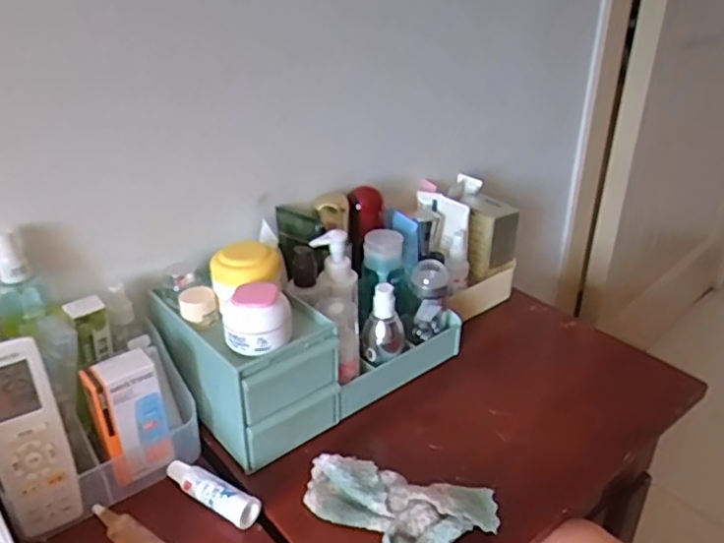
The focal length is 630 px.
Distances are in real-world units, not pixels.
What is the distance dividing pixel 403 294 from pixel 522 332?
19.6cm

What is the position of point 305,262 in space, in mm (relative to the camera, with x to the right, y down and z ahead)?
(-57, -9, 627)

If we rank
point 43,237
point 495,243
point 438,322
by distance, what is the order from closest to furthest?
point 43,237, point 438,322, point 495,243

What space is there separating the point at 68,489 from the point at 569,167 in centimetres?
101.1

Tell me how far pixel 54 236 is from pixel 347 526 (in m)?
0.36

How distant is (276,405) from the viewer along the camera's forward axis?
1.837ft

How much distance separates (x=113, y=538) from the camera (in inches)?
19.63

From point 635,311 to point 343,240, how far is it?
1.05 metres

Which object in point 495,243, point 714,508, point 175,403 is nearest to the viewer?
point 175,403

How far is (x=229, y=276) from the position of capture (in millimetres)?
575

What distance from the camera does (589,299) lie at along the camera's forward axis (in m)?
1.39

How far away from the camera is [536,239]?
1.22 metres

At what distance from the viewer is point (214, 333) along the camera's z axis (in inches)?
22.97

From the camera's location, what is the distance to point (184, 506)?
1.781 feet

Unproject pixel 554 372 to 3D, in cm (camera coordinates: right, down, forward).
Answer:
(24.7, 13.0, 80.7)

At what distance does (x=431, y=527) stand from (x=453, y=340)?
257 millimetres

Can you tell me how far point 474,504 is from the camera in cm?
52.0

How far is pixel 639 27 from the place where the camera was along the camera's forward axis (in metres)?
1.08

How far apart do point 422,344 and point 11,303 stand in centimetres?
40.9

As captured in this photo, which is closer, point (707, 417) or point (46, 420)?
point (46, 420)

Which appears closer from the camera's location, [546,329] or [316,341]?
[316,341]

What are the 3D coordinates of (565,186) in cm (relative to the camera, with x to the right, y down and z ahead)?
(39.7, -16.6, 122.6)

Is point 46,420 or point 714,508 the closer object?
point 46,420
